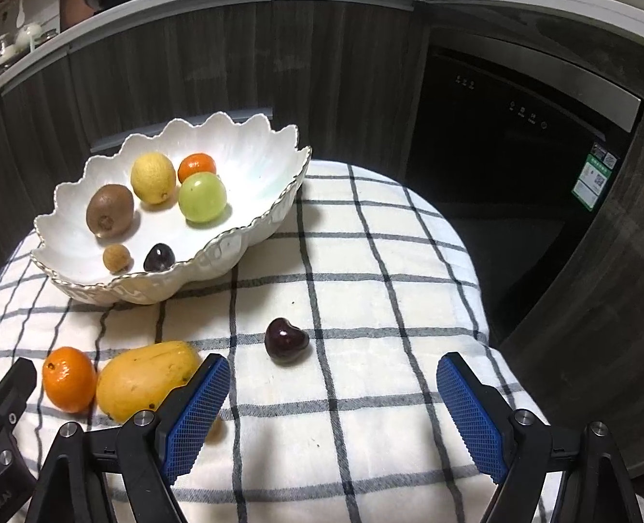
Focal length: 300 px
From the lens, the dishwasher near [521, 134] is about 38.2 centimetres away.
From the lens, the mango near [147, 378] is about 14.2 centimetres away.
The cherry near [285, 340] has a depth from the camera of 17.8 centimetres.
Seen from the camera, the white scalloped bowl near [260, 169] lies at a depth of 31.6 centimetres.
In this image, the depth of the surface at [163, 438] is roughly 6.1 centimetres.
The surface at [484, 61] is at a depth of 41.5 centimetres.
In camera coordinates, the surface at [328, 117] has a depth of 76.8 centimetres.
